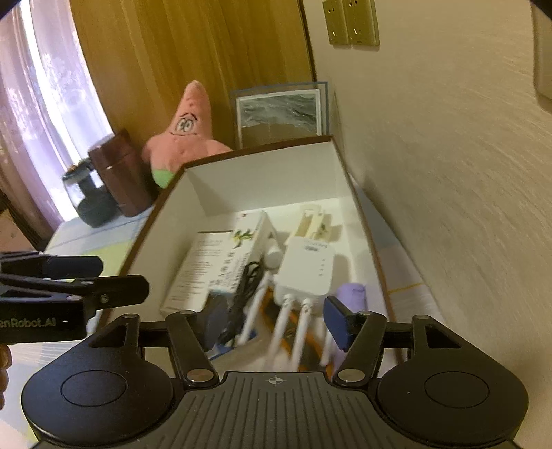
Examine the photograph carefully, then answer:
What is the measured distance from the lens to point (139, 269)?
0.871ft

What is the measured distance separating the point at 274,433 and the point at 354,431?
16 mm

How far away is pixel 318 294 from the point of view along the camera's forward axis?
256mm

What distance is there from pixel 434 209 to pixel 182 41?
0.569m

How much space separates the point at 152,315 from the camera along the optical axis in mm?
272

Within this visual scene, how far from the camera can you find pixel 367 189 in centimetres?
43.0

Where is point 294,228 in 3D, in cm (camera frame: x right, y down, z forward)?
(3.0, -1.6, 40.2)

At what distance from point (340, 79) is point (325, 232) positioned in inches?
11.05

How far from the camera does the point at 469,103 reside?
138 millimetres

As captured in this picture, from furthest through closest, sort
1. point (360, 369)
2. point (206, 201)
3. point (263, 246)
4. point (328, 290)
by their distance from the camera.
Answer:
point (206, 201), point (263, 246), point (328, 290), point (360, 369)

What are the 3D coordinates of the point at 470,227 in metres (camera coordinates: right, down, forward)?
(0.177, -0.011, 0.184)

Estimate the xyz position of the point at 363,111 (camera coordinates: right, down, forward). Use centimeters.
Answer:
(13.7, -19.9, 35.1)

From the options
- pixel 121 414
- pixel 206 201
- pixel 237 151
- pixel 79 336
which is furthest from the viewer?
pixel 206 201

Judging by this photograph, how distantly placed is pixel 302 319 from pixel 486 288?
0.186 meters

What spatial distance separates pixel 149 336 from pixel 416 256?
0.321 meters

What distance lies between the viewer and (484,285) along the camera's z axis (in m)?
0.174

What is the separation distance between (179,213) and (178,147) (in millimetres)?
175

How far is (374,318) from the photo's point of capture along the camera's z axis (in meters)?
0.089

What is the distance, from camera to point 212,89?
500 millimetres

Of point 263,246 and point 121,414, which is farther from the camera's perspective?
point 263,246

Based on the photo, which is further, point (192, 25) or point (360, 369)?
point (192, 25)

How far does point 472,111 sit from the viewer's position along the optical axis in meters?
0.139

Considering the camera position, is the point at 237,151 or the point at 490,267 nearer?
the point at 490,267
